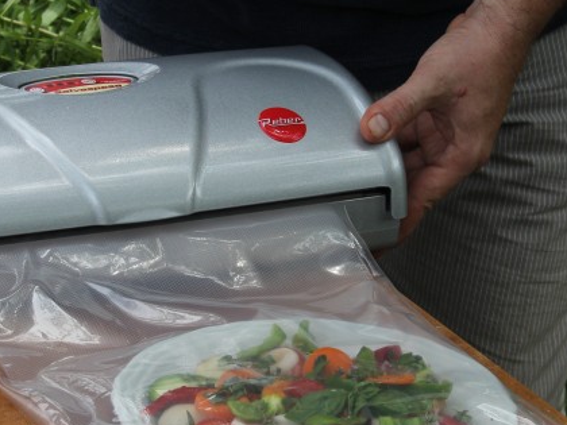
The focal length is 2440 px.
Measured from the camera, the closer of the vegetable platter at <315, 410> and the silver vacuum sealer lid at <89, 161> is the vegetable platter.
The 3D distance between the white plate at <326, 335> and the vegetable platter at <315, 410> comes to 12 cm.
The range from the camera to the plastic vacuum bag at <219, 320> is 141 cm.
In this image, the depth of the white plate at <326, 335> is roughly 137 cm.
